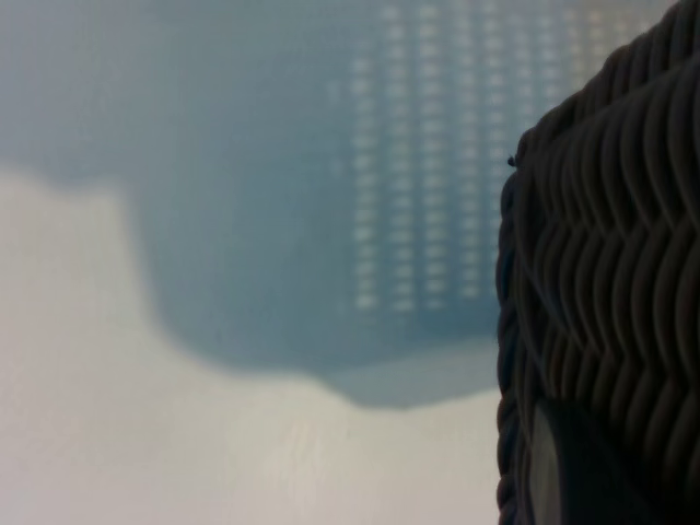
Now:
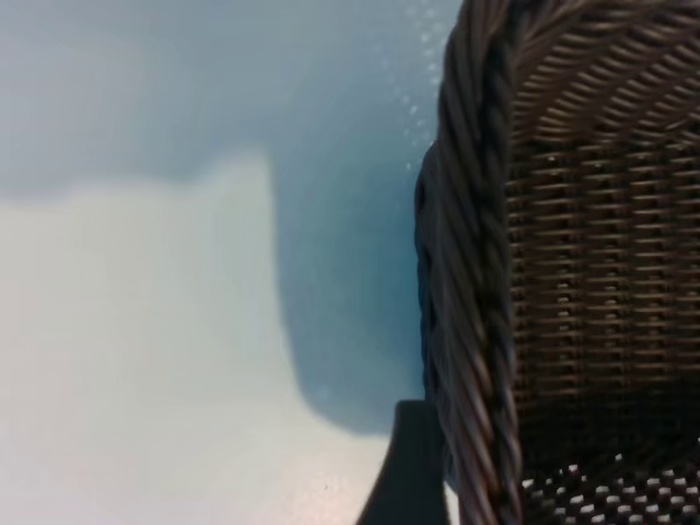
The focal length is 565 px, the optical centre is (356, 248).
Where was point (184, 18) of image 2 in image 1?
out of view
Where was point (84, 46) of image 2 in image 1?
out of view
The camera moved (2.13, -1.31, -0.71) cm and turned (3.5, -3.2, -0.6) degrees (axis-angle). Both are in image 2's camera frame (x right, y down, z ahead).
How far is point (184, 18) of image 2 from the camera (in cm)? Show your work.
Same point in image 1: out of view, so can't triangulate
Depth ≈ 18.6 cm
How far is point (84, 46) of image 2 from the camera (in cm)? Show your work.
Same point in image 1: out of view, so can't triangulate
Depth ≈ 18.0 cm
